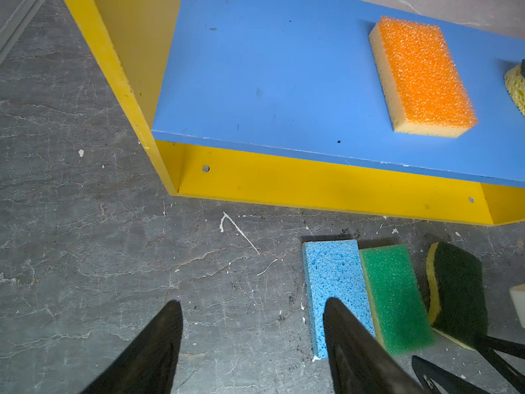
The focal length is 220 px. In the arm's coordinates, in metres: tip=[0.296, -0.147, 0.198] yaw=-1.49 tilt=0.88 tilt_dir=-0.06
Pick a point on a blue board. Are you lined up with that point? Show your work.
Blue board: pixel (270, 86)
Going straight down, the gripper lands at: (224, 300)
Offset right in the picture ≈ 0.023 m
Offset up in the picture ≈ 0.164 m
Picture right, in the arm's axes = (cos(yaw), sin(yaw)) = (cos(-1.49), sin(-1.49)) = (0.081, -0.997)
Picture up, in the arm's axes = (-sin(yaw), cos(yaw)) = (0.997, 0.081)
Move = offset right × picture right + offset up × picture up = 0.023 × (0.081, -0.997) + 0.164 × (0.997, 0.081) = (0.165, -0.010) m
New position = tip + move = (0.296, -0.147) + (0.165, -0.010) = (0.461, -0.157) m
Distance to move = √(0.165² + (-0.010)²) = 0.165 m
Lined up (within 0.02 m)? 0.165 ≥ 0.02, so no
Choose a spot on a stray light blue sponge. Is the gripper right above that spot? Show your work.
Stray light blue sponge: pixel (334, 276)
Going straight down, the gripper lands at: (224, 300)
Offset right in the picture ≈ 0.136 m
Offset up in the picture ≈ 0.023 m
Picture right, in the arm's axes = (cos(yaw), sin(yaw)) = (cos(-1.49), sin(-1.49)) = (0.081, -0.997)
Picture up, in the arm's axes = (-sin(yaw), cos(yaw)) = (0.997, 0.081)
Move = offset right × picture right + offset up × picture up = 0.136 × (0.081, -0.997) + 0.023 × (0.997, 0.081) = (0.034, -0.134) m
New position = tip + move = (0.296, -0.147) + (0.034, -0.134) = (0.330, -0.281) m
Distance to move = √(0.034² + (-0.134)²) = 0.138 m
Lined up (within 0.02 m)? 0.138 ≥ 0.02, so no
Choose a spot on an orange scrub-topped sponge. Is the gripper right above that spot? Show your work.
Orange scrub-topped sponge: pixel (429, 105)
Going straight down, the gripper lands at: (224, 300)
Offset right in the picture ≈ 0.160 m
Offset up in the picture ≈ 0.147 m
Picture right, in the arm's axes = (cos(yaw), sin(yaw)) = (cos(-1.49), sin(-1.49)) = (0.081, -0.997)
Picture up, in the arm's axes = (-sin(yaw), cos(yaw)) = (0.997, 0.081)
Move = offset right × picture right + offset up × picture up = 0.160 × (0.081, -0.997) + 0.147 × (0.997, 0.081) = (0.160, -0.148) m
New position = tip + move = (0.296, -0.147) + (0.160, -0.148) = (0.456, -0.295) m
Distance to move = √(0.160² + (-0.148)²) = 0.218 m
Lined up (within 0.02 m)? 0.218 ≥ 0.02, so no
